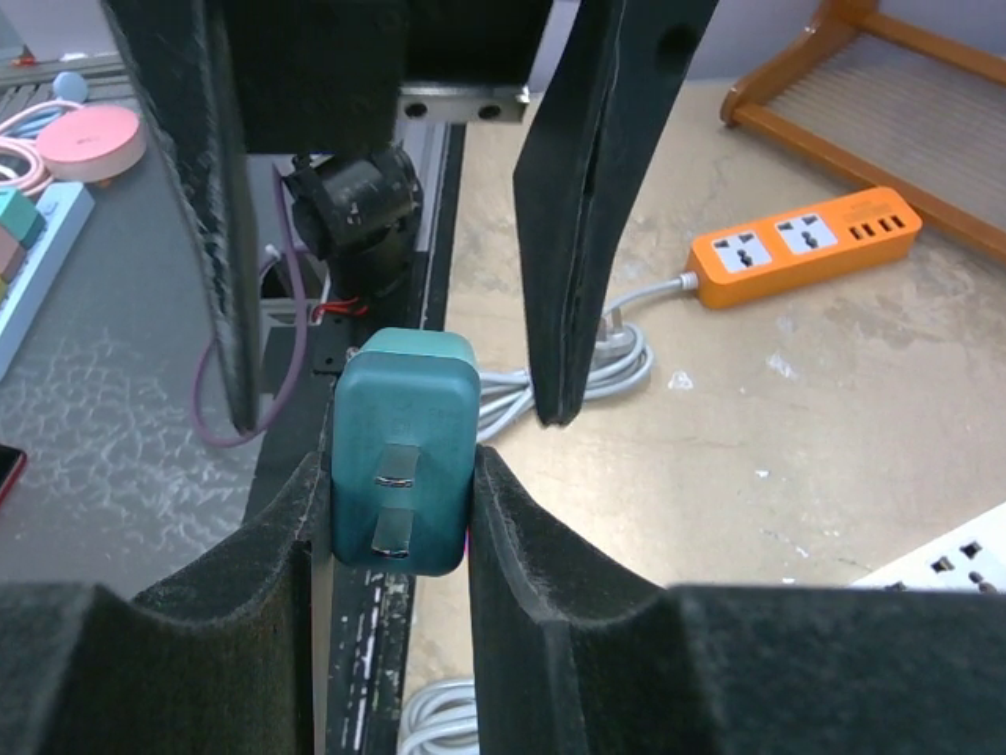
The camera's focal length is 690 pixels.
**Not the length, the width: how wide is the orange power strip at pixel (849, 235)?**
About 6 centimetres.

**Please, the length of the orange power strip at pixel (849, 235)?**
About 16 centimetres.

**depth from camera for the white power strip at pixel (1002, 554)**
About 37 centimetres.

